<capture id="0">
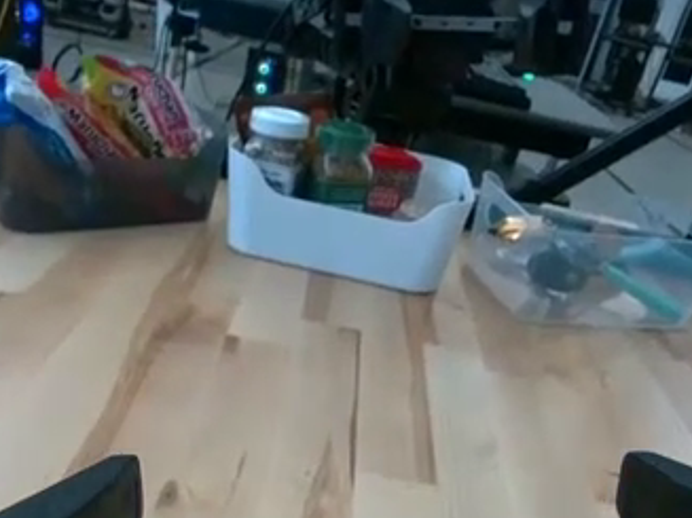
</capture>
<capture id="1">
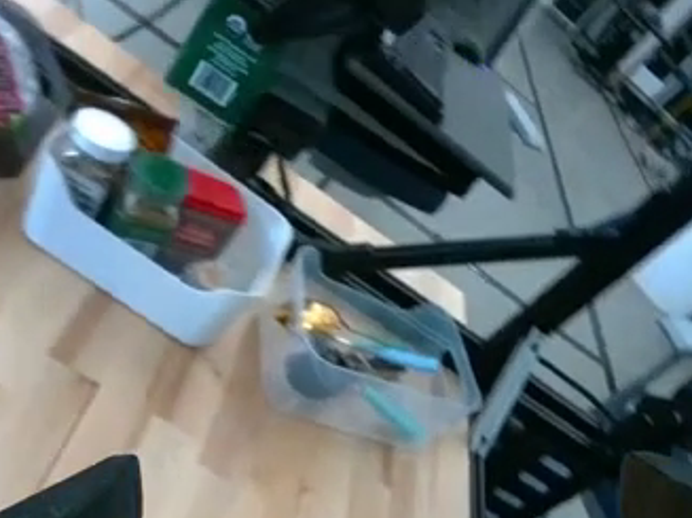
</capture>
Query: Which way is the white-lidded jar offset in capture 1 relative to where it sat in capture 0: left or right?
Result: left
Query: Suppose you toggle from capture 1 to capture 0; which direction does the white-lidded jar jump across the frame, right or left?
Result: right
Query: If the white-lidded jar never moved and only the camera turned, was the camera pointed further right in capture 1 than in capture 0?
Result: yes
